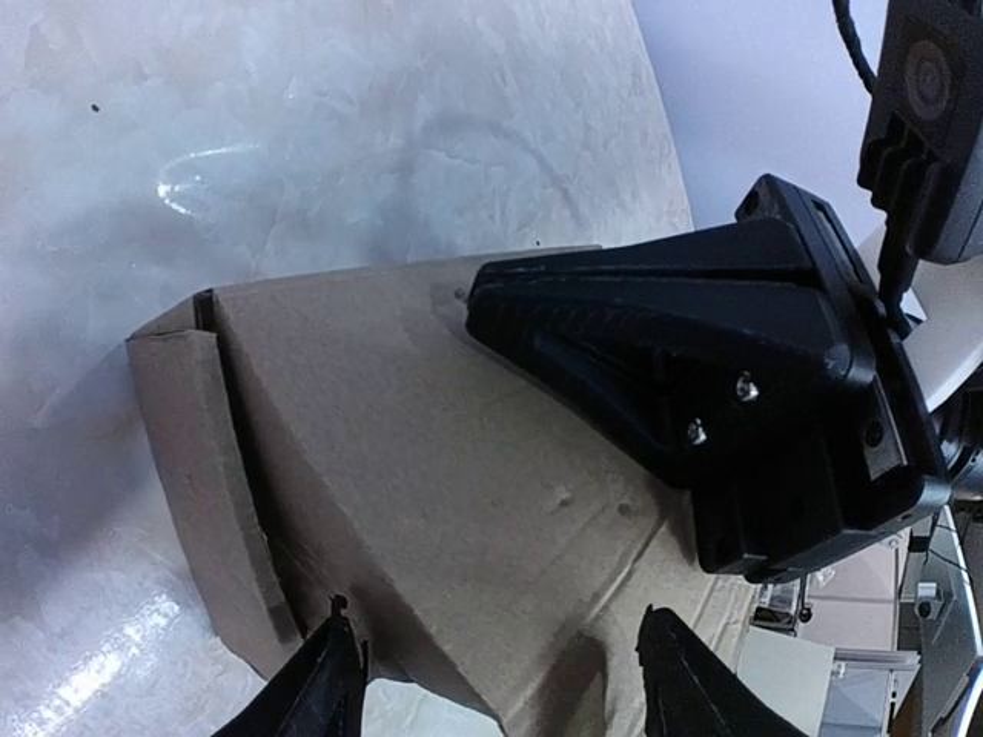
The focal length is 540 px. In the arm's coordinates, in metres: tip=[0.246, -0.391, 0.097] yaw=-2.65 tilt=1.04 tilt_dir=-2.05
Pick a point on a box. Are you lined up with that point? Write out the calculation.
Box: pixel (346, 449)
Going straight down, the gripper lands at: (500, 637)
Gap right in the image ~ -0.021 m
Gap up in the image ~ 0.037 m
Image right, in the arm's axes = (cos(yaw), sin(yaw)) = (cos(-2.65), sin(-2.65)) = (-0.882, -0.472)
Image up, in the arm's axes = (-sin(yaw), cos(yaw)) = (0.472, -0.882)
Move = gap right * image right + gap up * image up = -0.021 * (-0.882, -0.472) + 0.037 * (0.472, -0.882) = (0.036, -0.023) m
Target = tip + move = (0.246, -0.391) + (0.036, -0.023) = (0.282, -0.414) m
Length of the move = sqrt(0.036**2 + (-0.023)**2) = 0.043 m
Lined up (within 0.02 m)? 0.043 >= 0.02, so no
